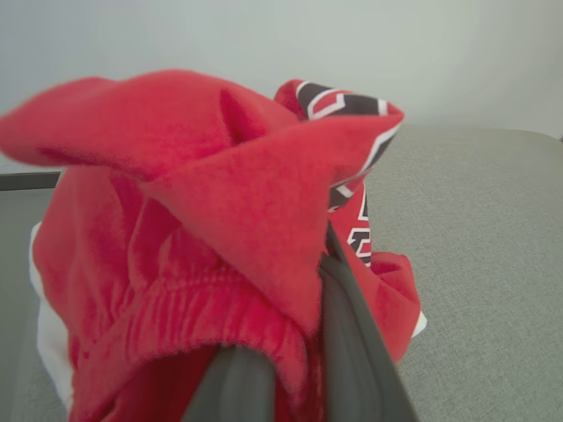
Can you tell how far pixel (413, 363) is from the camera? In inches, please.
8.3in.

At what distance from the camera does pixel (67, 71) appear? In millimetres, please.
546mm.

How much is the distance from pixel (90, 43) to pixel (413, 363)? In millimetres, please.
680mm.

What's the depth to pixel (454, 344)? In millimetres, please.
229mm.

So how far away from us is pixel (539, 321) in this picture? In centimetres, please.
26.4cm.

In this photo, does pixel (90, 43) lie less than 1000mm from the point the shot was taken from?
Yep.

